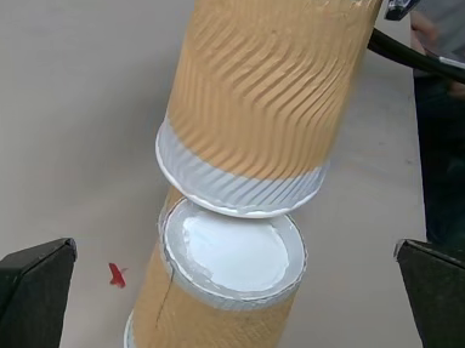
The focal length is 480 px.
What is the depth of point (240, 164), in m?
0.158
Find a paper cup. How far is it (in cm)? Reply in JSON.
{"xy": [282, 23], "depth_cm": 12.7}
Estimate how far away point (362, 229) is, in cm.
29.2
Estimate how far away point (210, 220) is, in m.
0.176
